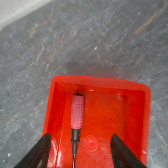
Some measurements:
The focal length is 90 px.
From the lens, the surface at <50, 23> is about 0.226m away.
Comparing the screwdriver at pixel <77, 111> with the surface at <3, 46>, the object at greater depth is the surface at <3, 46>.
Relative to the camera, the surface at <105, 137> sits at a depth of 0.168m.
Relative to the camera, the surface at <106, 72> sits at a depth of 0.189m.
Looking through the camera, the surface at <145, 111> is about 0.114m away.
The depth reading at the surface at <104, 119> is 0.172m.
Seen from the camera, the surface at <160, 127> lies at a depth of 0.159m.
